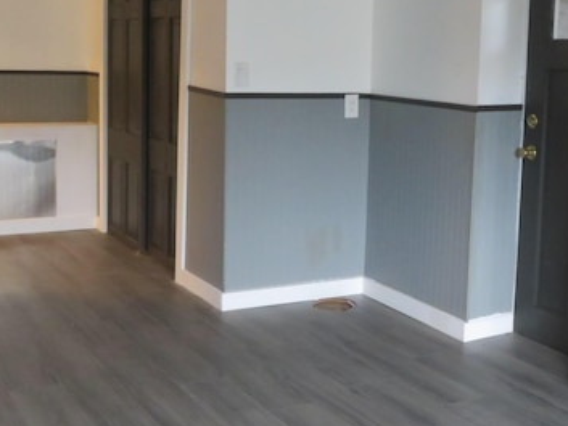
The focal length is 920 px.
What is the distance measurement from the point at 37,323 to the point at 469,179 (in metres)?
2.17

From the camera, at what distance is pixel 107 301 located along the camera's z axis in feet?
16.3

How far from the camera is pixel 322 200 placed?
496 cm

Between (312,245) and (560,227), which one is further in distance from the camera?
(312,245)

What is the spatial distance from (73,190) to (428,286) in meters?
3.05

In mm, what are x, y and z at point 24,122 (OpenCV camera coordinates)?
(-1867, -655, 6787)

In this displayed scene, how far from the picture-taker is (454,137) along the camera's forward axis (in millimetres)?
4334

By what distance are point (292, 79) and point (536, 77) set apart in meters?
1.28

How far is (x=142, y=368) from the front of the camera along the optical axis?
13.0ft

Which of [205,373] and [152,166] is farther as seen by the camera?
[152,166]

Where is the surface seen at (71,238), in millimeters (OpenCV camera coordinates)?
(-1441, 171, 6419)

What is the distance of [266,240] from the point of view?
4.87 m

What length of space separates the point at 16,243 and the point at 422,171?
3.00 metres

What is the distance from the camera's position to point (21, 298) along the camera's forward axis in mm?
4983

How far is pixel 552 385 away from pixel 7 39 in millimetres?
4659

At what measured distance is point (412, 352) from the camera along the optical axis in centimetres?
422

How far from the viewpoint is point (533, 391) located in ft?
12.3

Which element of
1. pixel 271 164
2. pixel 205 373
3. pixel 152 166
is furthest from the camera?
pixel 152 166

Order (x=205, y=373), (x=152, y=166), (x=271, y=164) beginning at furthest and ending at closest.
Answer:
(x=152, y=166) → (x=271, y=164) → (x=205, y=373)

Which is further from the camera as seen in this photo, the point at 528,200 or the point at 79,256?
the point at 79,256

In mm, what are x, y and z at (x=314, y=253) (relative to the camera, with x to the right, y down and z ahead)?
(166, 216, 5003)

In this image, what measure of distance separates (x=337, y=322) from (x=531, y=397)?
4.03ft

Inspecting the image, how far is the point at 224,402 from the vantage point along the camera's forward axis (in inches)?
143
